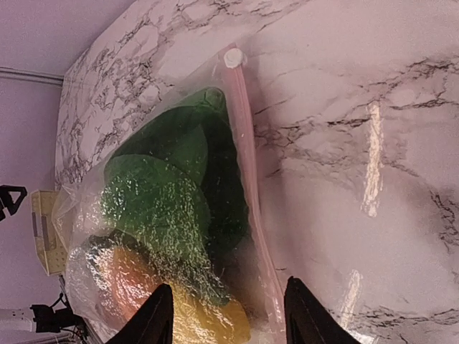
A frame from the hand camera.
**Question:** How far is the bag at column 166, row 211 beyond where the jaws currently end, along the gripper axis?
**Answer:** 6.9cm

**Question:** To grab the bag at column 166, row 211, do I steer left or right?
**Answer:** Left

